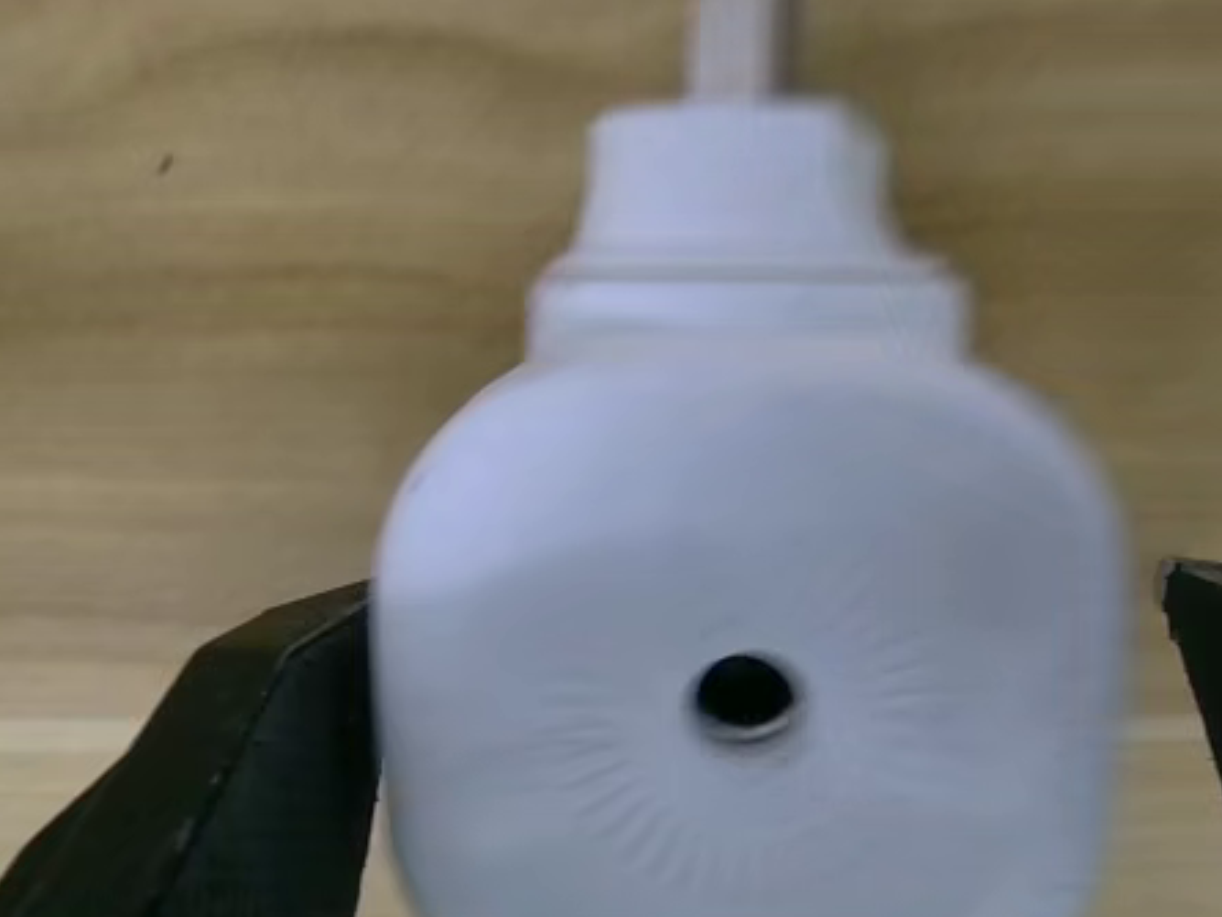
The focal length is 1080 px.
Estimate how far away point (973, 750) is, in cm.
7.9
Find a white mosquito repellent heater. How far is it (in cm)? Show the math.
Location: (751, 701)
Edges: (410, 473), (1094, 473)
Apparent size = 1094 - 410 = 684 px
Actual size ≈ 5.0 cm
Depth = focal length · actual size / apparent size = 1080 · 5.0 / 684 = 7.9 cm
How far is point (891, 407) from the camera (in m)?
0.075
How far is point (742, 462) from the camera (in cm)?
7.5
